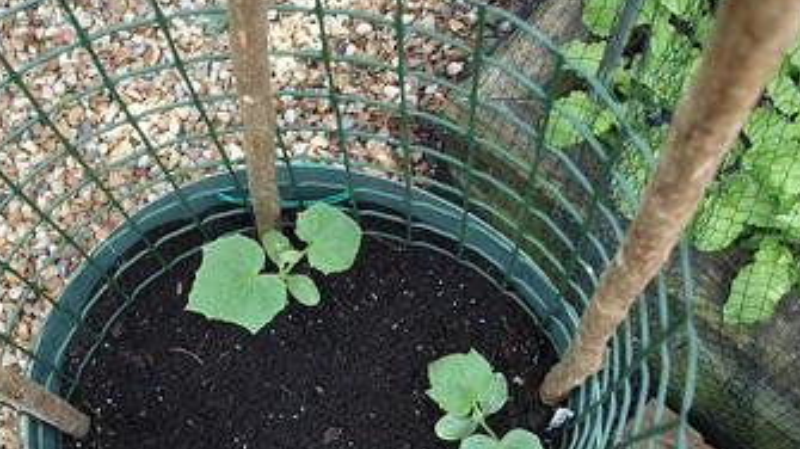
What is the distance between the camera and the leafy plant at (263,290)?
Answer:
3.9 feet
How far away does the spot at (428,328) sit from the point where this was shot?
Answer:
4.0 feet
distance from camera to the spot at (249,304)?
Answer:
3.9 feet
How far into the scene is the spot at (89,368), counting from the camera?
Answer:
4.0 feet
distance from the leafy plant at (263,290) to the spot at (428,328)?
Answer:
0.4 feet
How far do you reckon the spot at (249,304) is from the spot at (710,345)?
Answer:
1.1 feet
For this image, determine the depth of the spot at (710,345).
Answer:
4.0 feet
